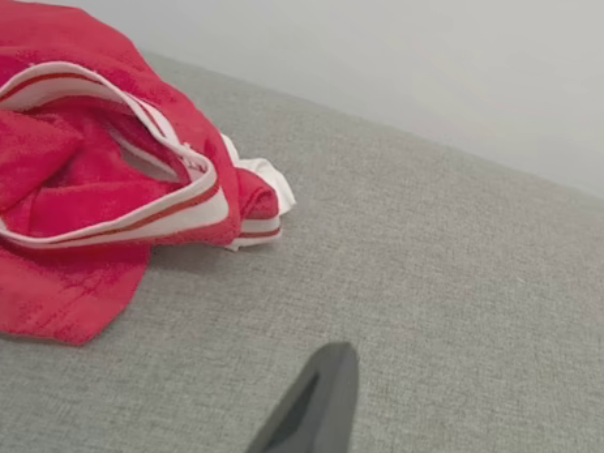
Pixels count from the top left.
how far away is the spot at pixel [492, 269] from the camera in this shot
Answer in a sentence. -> Relative to the camera, the spot at pixel [492, 269] sits at a depth of 31.0 cm.
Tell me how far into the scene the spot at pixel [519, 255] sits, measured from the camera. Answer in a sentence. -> The scene depth at the spot at pixel [519, 255] is 32.5 cm.
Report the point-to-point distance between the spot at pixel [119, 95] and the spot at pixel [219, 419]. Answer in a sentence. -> The spot at pixel [119, 95] and the spot at pixel [219, 419] sit about 12.2 cm from each other.
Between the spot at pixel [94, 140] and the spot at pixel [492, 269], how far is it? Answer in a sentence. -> As the crow flies, the spot at pixel [492, 269] to the spot at pixel [94, 140] is 18.0 cm.
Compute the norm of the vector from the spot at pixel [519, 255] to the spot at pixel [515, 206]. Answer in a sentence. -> The spot at pixel [515, 206] lies at a distance from the spot at pixel [519, 255] of about 5.7 cm.
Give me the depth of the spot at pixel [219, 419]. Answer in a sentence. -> Along the camera's viewing axis, the spot at pixel [219, 419] is 22.5 cm out.
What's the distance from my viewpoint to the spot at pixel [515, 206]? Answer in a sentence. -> The depth of the spot at pixel [515, 206] is 37.2 cm.
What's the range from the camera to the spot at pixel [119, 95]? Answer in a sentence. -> The z-distance from the camera to the spot at pixel [119, 95] is 26.0 cm.
